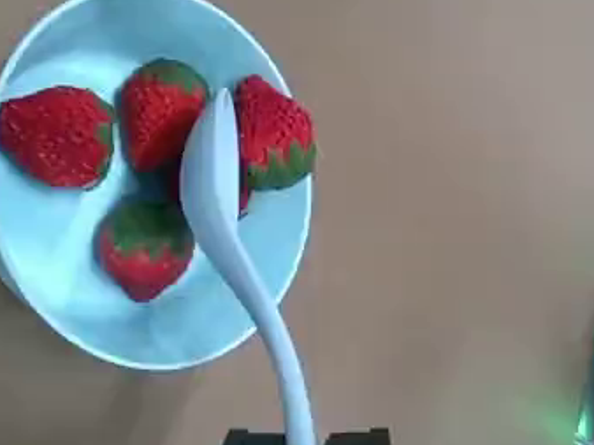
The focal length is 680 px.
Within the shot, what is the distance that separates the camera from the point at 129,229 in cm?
23.3

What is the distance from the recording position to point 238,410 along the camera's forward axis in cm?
29.7

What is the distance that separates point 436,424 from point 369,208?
14.3 cm

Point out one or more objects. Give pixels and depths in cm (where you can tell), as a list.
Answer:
- blue bowl (21,261)
- spoon (246,261)
- strawberries (58,136): 21.3 cm

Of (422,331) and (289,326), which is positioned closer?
(289,326)

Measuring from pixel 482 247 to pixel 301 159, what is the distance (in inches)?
8.69

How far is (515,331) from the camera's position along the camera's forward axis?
1.501 feet

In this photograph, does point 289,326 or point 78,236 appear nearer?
point 78,236

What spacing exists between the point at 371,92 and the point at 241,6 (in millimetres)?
87

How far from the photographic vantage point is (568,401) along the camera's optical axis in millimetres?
517

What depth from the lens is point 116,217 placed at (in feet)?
0.769

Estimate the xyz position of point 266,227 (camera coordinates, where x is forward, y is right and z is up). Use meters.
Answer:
(0.262, -0.011, -0.002)

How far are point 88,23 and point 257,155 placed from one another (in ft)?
0.218

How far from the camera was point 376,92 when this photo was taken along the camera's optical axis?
0.355 metres

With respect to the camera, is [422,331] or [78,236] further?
[422,331]

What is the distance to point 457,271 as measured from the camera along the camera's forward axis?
40.7 centimetres

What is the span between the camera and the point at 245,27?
0.296 metres

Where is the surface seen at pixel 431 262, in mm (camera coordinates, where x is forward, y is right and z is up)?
(389, 78, -24)
